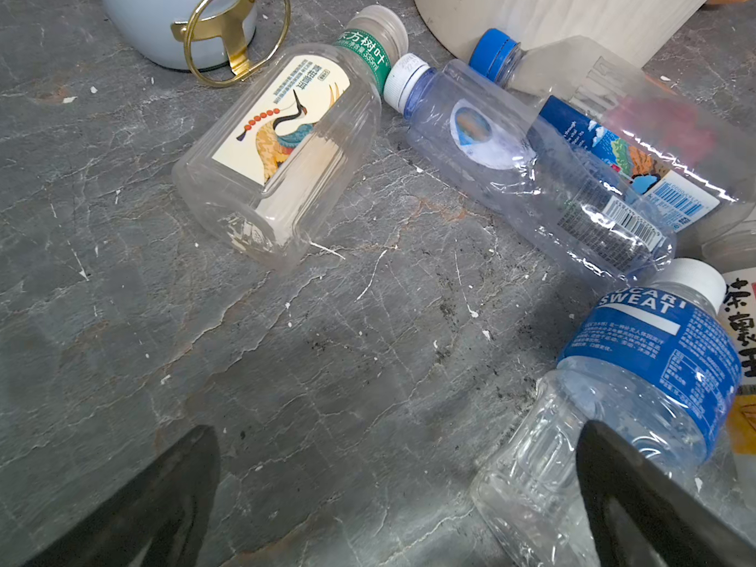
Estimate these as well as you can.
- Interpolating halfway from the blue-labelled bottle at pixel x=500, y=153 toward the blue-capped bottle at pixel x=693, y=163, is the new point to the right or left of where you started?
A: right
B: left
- A
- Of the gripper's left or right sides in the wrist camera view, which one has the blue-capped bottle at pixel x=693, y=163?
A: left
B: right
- B
